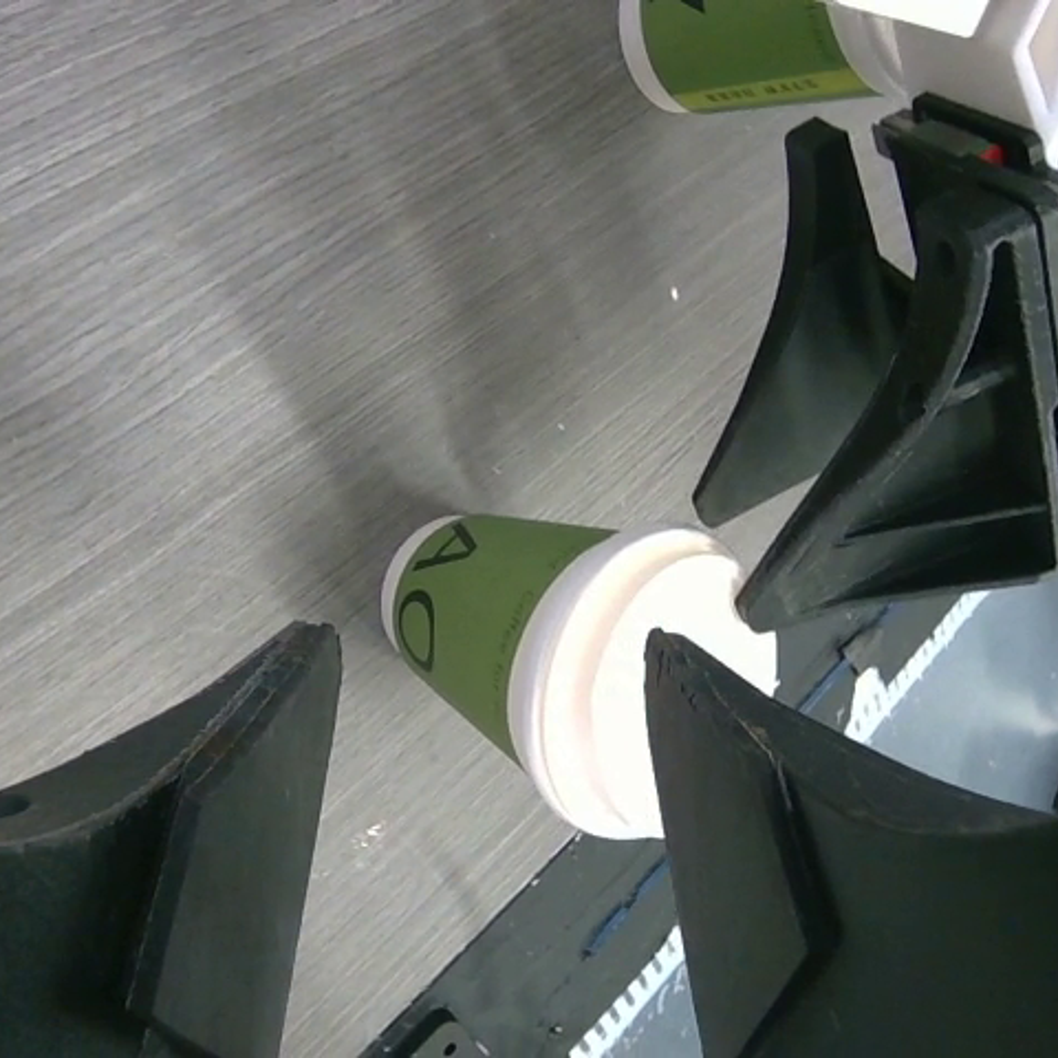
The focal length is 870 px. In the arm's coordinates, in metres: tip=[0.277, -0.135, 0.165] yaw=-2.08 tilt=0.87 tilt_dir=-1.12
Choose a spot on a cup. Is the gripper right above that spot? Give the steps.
Cup: at (527, 618)
Spot straight below the gripper: (217, 512)
Gap right in the picture ~ 0.050 m
Gap up in the picture ~ -0.019 m
Picture right, in the arm's axes = (cos(yaw), sin(yaw)) = (cos(-2.08), sin(-2.08)) = (-0.487, -0.873)
Picture up, in the arm's axes = (-sin(yaw), cos(yaw)) = (0.873, -0.487)
Move = gap right * picture right + gap up * picture up = 0.050 * (-0.487, -0.873) + (-0.019) * (0.873, -0.487) = (-0.041, -0.034) m
Target = tip + move = (0.277, -0.135) + (-0.041, -0.034) = (0.236, -0.169) m
Distance to move = sqrt((-0.041)**2 + (-0.034)**2) = 0.053 m
Lined up (within 0.02 m)? 0.053 >= 0.02, so no
